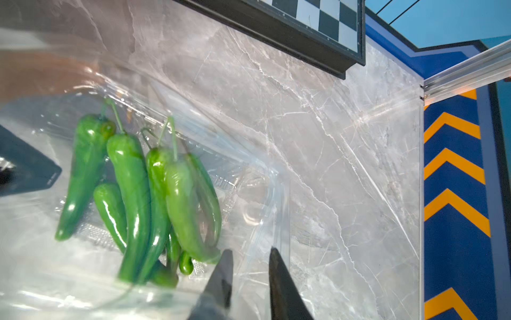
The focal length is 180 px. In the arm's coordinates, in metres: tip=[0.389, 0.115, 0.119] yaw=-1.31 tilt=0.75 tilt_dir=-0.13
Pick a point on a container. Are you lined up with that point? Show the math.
Container: pixel (50, 270)
Going straight down, the gripper lands at: (218, 227)
Error right in the image ≈ -0.133 m
Error up in the image ≈ -0.027 m
Image right, in the arm's axes = (cos(yaw), sin(yaw)) = (cos(-1.31), sin(-1.31)) = (0.258, -0.966)
Image up, in the arm's axes = (-sin(yaw), cos(yaw)) = (0.966, 0.258)
Move = error right × image right + error up × image up = -0.133 × (0.258, -0.966) + (-0.027) × (0.966, 0.258) = (-0.060, 0.122) m
Target = tip + move = (0.389, 0.115) + (-0.060, 0.122) = (0.329, 0.237) m
Length of the move = √((-0.060)² + 0.122²) = 0.136 m
Lined up (within 0.02 m)? 0.136 ≥ 0.02, so no
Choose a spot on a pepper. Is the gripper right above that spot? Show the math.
Pepper: pixel (94, 128)
Going straight down, the gripper lands at: (218, 227)
Error right in the image ≈ -0.101 m
Error up in the image ≈ 0.074 m
Image right, in the arm's axes = (cos(yaw), sin(yaw)) = (cos(-1.31), sin(-1.31)) = (0.258, -0.966)
Image up, in the arm's axes = (-sin(yaw), cos(yaw)) = (0.966, 0.258)
Move = error right × image right + error up × image up = -0.101 × (0.258, -0.966) + 0.074 × (0.966, 0.258) = (0.045, 0.117) m
Target = tip + move = (0.389, 0.115) + (0.045, 0.117) = (0.434, 0.232) m
Length of the move = √(0.045² + 0.117²) = 0.125 m
Lined up (within 0.02 m)? 0.125 ≥ 0.02, so no
